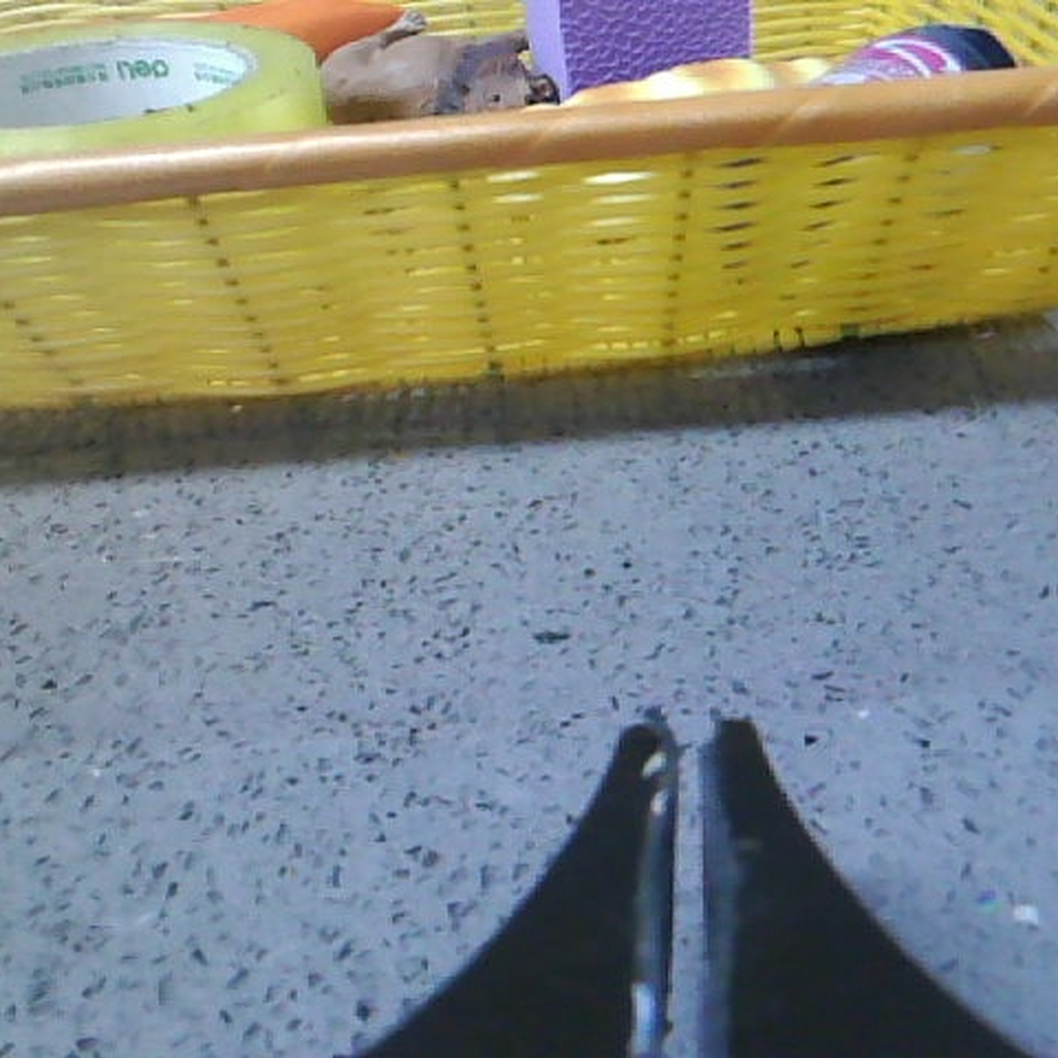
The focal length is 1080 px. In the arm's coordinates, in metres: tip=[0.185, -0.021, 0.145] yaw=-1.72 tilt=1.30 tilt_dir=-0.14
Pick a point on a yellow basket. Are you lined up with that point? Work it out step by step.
Yellow basket: pixel (627, 245)
Where the gripper would land if lowered straight down: (700, 997)
Offset right in the picture ≈ -0.007 m
Offset up in the picture ≈ 0.124 m
Picture right, in the arm's axes = (cos(yaw), sin(yaw)) = (cos(-1.72), sin(-1.72)) = (-0.149, -0.989)
Picture up, in the arm's axes = (-sin(yaw), cos(yaw)) = (0.989, -0.149)
Move = offset right × picture right + offset up × picture up = -0.007 × (-0.149, -0.989) + 0.124 × (0.989, -0.149) = (0.124, -0.012) m
New position = tip + move = (0.185, -0.021) + (0.124, -0.012) = (0.309, -0.033) m
Length of the move = √(0.124² + (-0.012)²) = 0.125 m
Lined up (within 0.02 m)? 0.125 ≥ 0.02, so no
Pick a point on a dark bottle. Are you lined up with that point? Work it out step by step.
Dark bottle: pixel (922, 54)
Where the gripper would land if lowered straight down: (700, 997)
Offset right in the picture ≈ 0.065 m
Offset up in the picture ≈ 0.200 m
Picture right, in the arm's axes = (cos(yaw), sin(yaw)) = (cos(-1.72), sin(-1.72)) = (-0.149, -0.989)
Picture up, in the arm's axes = (-sin(yaw), cos(yaw)) = (0.989, -0.149)
Move = offset right × picture right + offset up × picture up = 0.065 × (-0.149, -0.989) + 0.200 × (0.989, -0.149) = (0.188, -0.094) m
New position = tip + move = (0.185, -0.021) + (0.188, -0.094) = (0.373, -0.115) m
Length of the move = √(0.188² + (-0.094)²) = 0.210 m
Lined up (within 0.02 m)? 0.210 ≥ 0.02, so no
